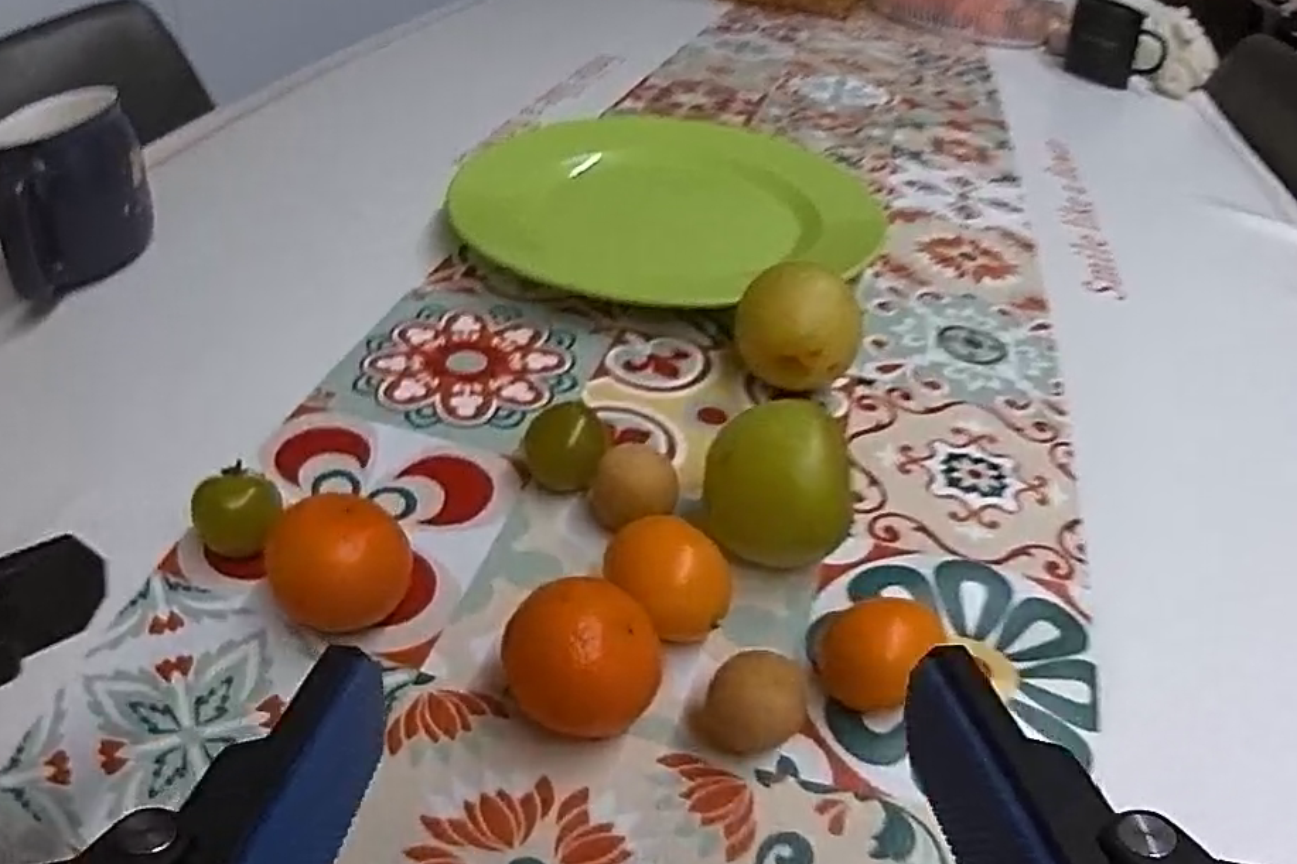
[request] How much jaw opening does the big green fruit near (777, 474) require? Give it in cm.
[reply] 4.2
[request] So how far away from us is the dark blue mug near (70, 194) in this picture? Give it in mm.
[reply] 350
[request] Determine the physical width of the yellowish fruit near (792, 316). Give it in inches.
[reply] 1.8
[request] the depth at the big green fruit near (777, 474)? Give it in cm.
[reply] 24.1
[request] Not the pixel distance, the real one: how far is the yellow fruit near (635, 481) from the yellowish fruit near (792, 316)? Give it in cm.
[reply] 9.3
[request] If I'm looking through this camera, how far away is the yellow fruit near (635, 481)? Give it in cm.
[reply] 26.2
